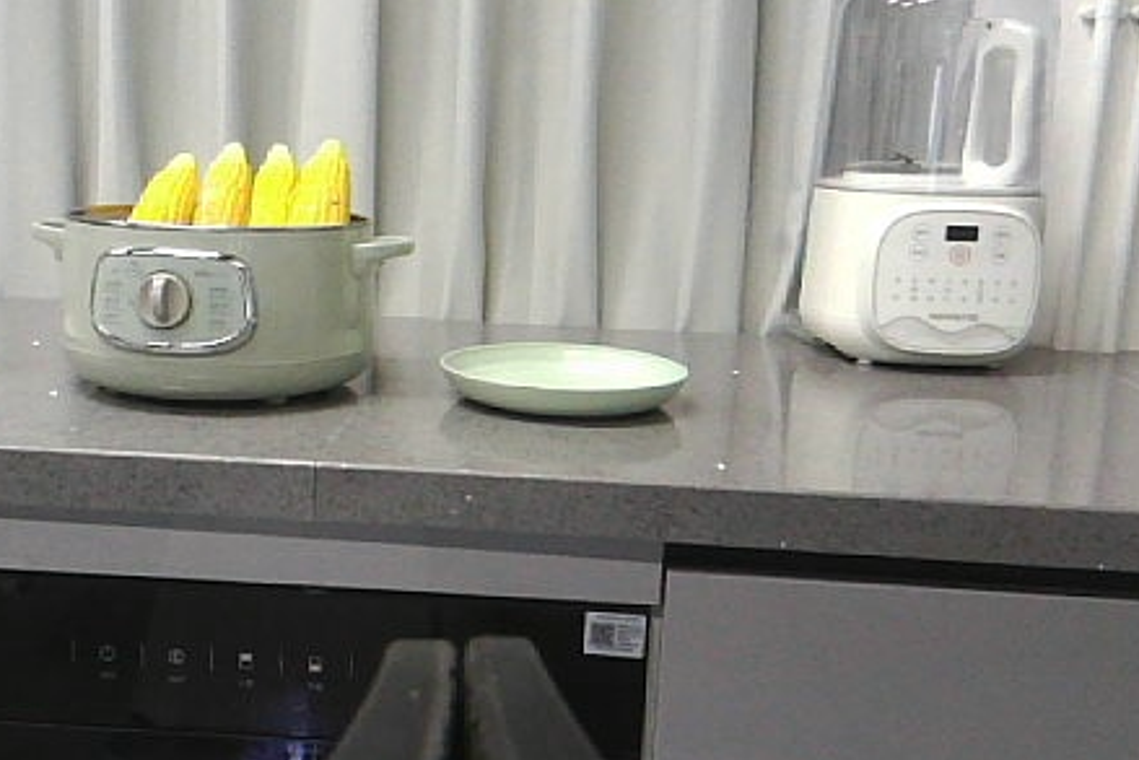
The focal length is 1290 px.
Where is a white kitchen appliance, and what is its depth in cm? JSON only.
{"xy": [922, 234], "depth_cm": 116.7}
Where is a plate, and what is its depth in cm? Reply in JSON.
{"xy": [543, 390], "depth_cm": 93.8}
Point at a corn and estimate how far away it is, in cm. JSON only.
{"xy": [167, 201], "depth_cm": 104.9}
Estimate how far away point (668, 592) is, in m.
0.83
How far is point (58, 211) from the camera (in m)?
1.45
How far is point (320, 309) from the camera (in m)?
0.94
